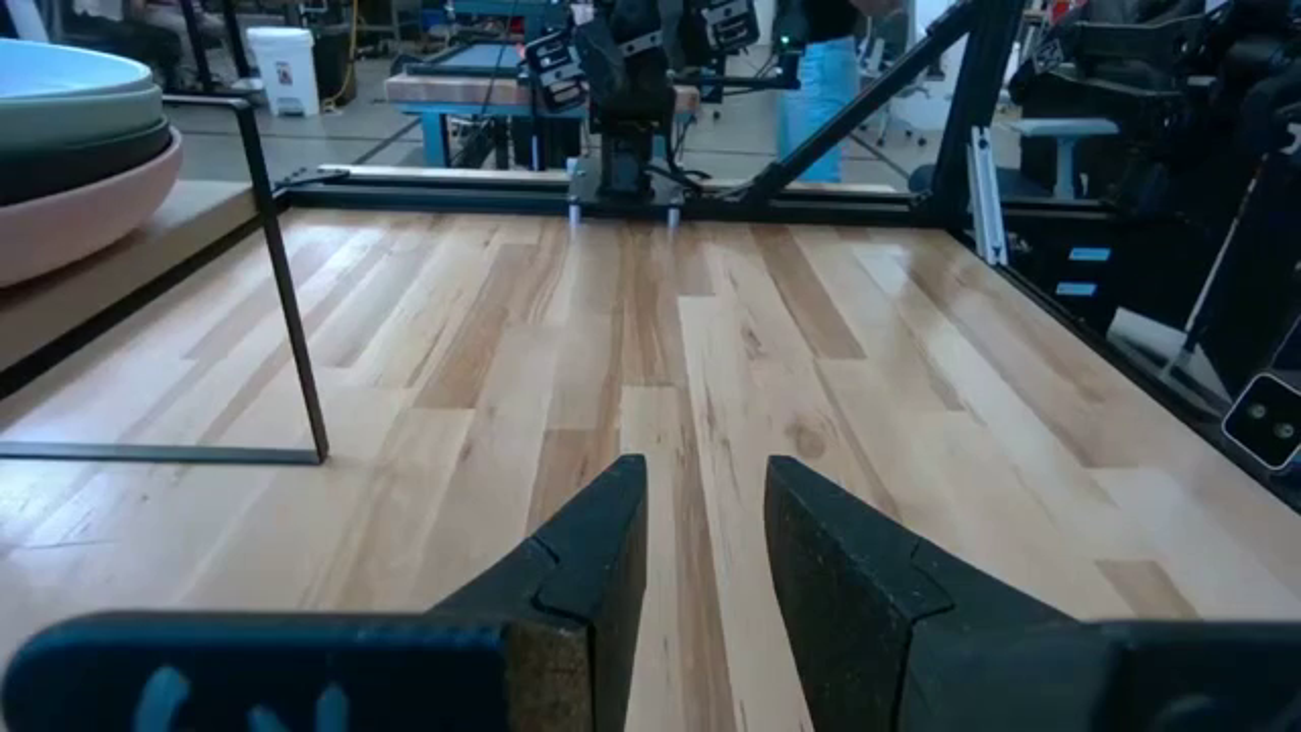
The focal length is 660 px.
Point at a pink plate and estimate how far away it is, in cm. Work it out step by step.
Location: (55, 226)
Opposite edges: (80, 187), (106, 245)
Size in pixels = √((106 - 80)² + (245 - 187)²) = 64 px
True size ≈ 1.8 cm
Distance = focal length × true size / size in pixels = 660 × 1.8 / 64 = 18.6 cm
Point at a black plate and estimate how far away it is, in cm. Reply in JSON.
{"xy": [47, 171], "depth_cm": 16.5}
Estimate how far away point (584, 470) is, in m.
0.354
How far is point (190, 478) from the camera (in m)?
0.334
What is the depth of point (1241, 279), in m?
2.148
